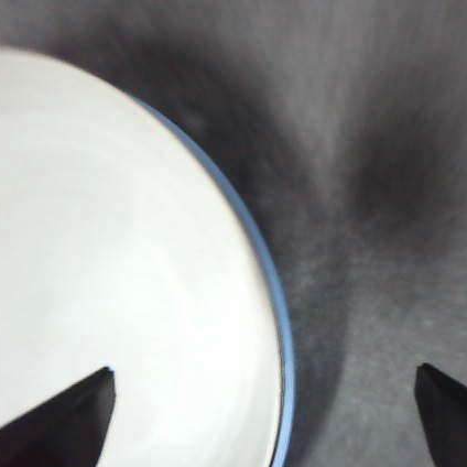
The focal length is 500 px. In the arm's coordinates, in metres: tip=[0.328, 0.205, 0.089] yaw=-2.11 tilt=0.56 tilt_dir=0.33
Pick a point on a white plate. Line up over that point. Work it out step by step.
White plate: at (76, 247)
Spot straight below the gripper: (334, 345)
Error right in the image ≈ -0.098 m
Error up in the image ≈ 0.033 m
Image right, in the arm's axes = (cos(yaw), sin(yaw)) = (cos(-2.11), sin(-2.11)) = (-0.513, -0.858)
Image up, in the arm's axes = (-sin(yaw), cos(yaw)) = (0.858, -0.513)
Move = error right * image right + error up * image up = -0.098 * (-0.513, -0.858) + 0.033 * (0.858, -0.513) = (0.079, 0.067) m
Goal = tip + move = (0.328, 0.205) + (0.079, 0.067) = (0.407, 0.272) m
Distance to move = sqrt(0.079^2 + 0.067^2) = 0.104 m
Lined up to begin with (within 0.02 m)? 0.104 >= 0.02, so no
